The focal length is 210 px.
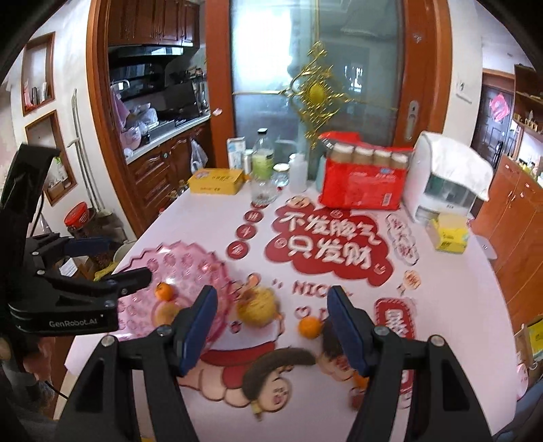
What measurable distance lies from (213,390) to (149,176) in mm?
1511

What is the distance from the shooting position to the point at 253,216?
0.594 meters

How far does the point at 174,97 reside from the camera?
1.717 metres

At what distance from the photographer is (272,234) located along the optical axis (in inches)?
21.17

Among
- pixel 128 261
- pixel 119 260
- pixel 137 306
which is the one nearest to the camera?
pixel 137 306

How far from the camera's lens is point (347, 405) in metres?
0.233

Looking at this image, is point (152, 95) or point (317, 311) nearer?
point (317, 311)

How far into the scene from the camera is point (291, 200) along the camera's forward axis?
0.658 meters

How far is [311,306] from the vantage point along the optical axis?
1.255 ft

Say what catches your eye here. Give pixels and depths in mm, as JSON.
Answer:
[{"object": "yellow pear", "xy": [257, 305], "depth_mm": 326}, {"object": "brown banana", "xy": [278, 366], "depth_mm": 280}, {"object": "pink plastic fruit plate", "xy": [183, 262], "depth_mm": 413}, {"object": "small tangerine", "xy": [164, 291], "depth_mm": 362}]

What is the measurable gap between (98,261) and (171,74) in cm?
207.4

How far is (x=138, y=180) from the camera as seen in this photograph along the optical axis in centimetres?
121.9

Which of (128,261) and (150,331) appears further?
(128,261)

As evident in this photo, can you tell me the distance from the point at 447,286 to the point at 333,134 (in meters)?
0.523

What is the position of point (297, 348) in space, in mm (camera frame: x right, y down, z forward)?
(41, 185, 299)

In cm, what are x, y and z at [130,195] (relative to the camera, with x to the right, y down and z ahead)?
(-91.6, -25.0, 109.6)

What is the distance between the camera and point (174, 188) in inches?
65.28

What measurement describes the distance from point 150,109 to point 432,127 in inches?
73.72
